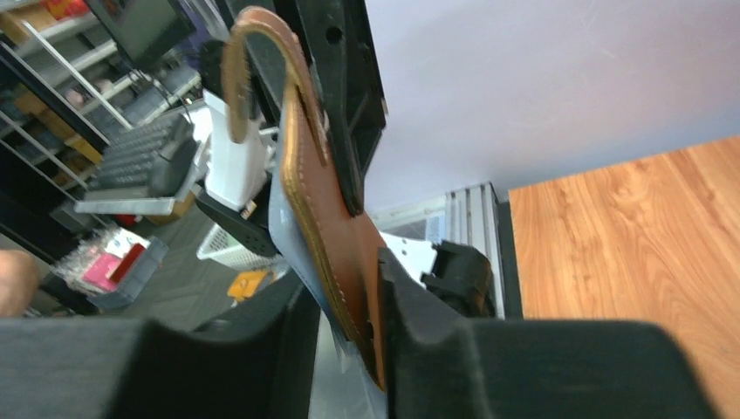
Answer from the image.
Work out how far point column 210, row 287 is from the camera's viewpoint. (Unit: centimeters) 263.1 centimeters.
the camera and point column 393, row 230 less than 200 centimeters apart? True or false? True.
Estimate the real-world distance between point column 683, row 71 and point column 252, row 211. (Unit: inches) 25.2 inches.
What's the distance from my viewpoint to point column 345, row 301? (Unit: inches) 4.1 inches.
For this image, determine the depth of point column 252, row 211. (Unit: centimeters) 49.2 centimeters.
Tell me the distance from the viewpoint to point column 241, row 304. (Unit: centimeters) 8.9 centimeters.
